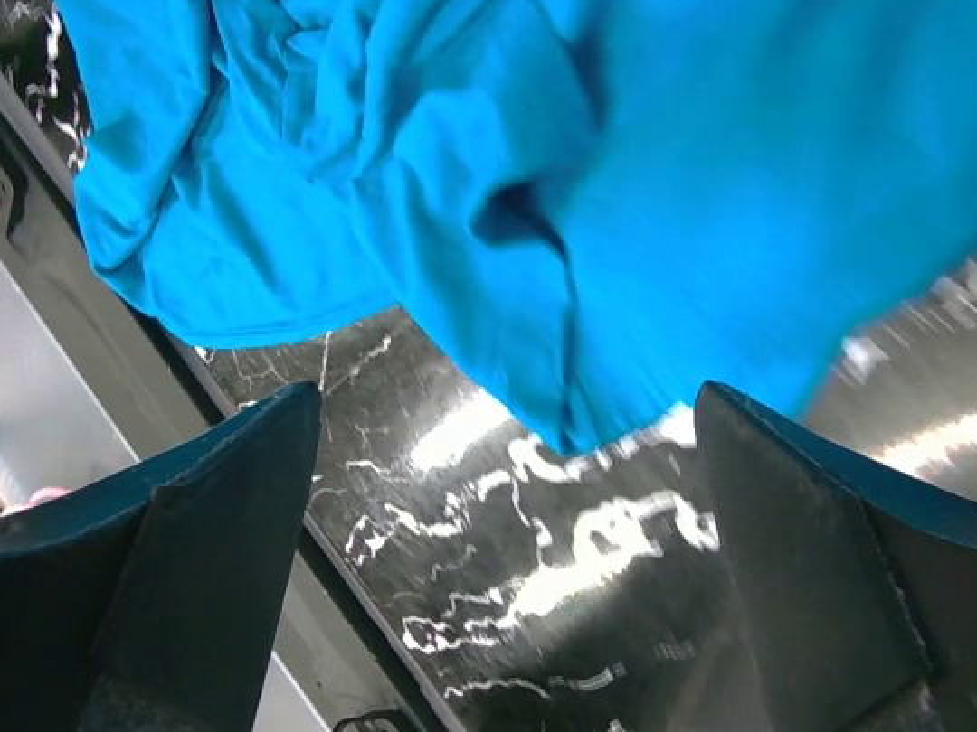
Is the robot's tool lined up with the cloth at (645, 127), allowing 2 inches of error? Answer yes or no. yes
What's the depth of the cloth at (645, 127) in this frame? Use inches. 8.1
